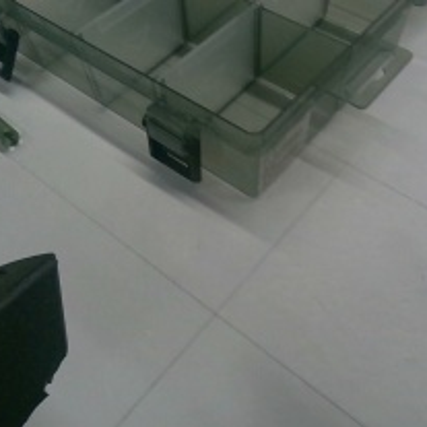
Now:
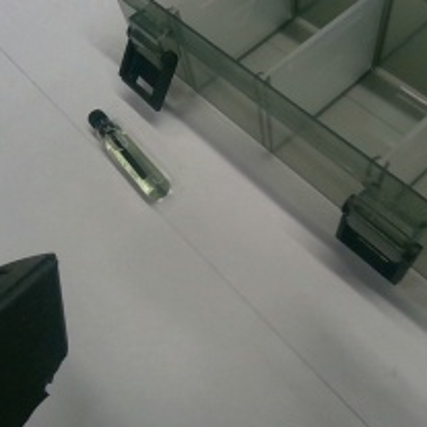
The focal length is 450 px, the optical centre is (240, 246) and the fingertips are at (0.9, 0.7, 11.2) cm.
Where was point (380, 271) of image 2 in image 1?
[184, 174]
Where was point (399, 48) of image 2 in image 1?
[203, 30]
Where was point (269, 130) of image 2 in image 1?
[97, 86]
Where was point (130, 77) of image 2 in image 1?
out of view
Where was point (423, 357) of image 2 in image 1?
[220, 233]
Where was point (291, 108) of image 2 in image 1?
[99, 53]
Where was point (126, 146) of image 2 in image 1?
out of view
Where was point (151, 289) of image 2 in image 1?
[3, 214]
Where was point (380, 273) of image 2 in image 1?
[184, 176]
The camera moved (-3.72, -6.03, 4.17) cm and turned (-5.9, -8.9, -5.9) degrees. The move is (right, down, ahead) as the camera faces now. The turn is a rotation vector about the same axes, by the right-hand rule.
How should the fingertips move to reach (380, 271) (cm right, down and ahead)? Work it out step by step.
In image 1: (184, 174)
Lens distortion: small
Without the rotation = (184, 174) rotated by (5.9, 8.9, 5.9) degrees = (264, 124)
Disparity in y = 124 - 271 = -147 px
Pixels from centre = 124 - 246 = -122 px
Depth = (focal length * move down - pixels from centre * move ahead) / disparity = (450 * (-6.03) - (-122) * 4.17) / (-147) = (-2713.5 - (-508.74)) / (-147) = -2204.76 / (-147) = 15.0 cm
Right of the camera = (x - centre x) * depth / focal length = (380 - 240) * 15.0 / 450 = 4.7 cm
Down from the camera = (y - centre y) * depth / focal length = (271 - 246) * 15.0 / 450 = 0.8 cm
From the fingertips = (right, down, depth) - fingertips = (4.7, 0.8, 15.0) - (0.9, 0.7, 11.2) = (3.8, 0.1, 3.8) cm
Between the fingers? no
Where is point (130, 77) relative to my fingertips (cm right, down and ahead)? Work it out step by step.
In image 1: out of view, so can't triangulate
Estimated depth: about 19.3 cm
Right of the camera = (x - centre x) * depth / focal length = (130 - 240) * 19.3 / 450 = -4.7 cm
Down from the camera = (y - centre y) * depth / focal length = (77 - 246) * 19.3 / 450 = -7.2 cm
From the fingertips = (right, down, depth) - fingertips = (-4.7, -7.2, 19.3) - (0.9, 0.7, 11.2) = (-5.6, -7.9, 8.1) cm
Between the fingers? no
